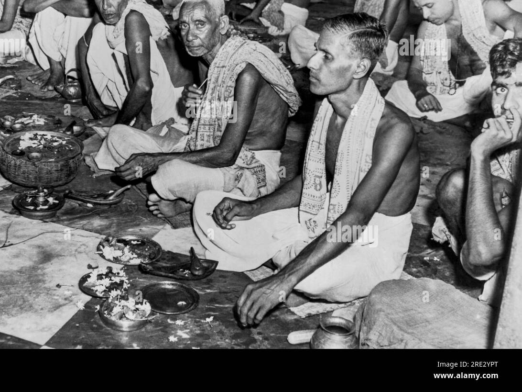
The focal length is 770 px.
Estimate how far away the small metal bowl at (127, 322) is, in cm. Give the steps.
Edges: (99, 305), (149, 321)
Physical size ≈ 25.4 cm
Size in pixels = √((149 - 99)² + (321 - 305)²) = 52 px
Distance from the camera = focal length · physical size / size in pixels = 770 · 25.4 / 52 = 376.1 cm
